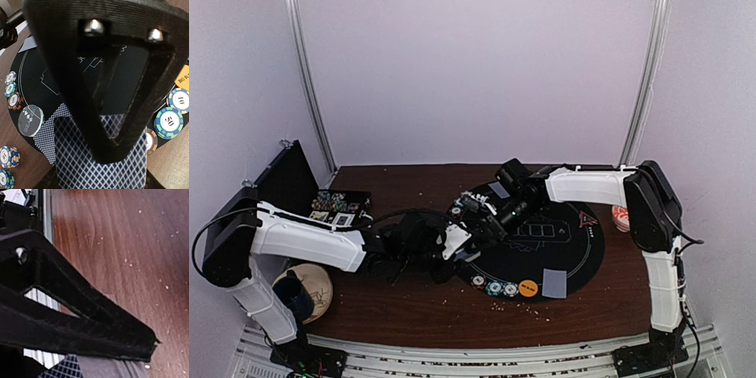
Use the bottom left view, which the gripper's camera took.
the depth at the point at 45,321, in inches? It's about 3.5 in away.
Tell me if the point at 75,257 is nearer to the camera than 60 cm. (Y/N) Y.
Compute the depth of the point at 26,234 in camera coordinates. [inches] Depth: 4.9 in.
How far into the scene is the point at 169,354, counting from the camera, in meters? 0.207 m from the camera.
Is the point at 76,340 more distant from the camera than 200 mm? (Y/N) N.
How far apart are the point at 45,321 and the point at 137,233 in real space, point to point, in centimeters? About 19.4 cm apart.
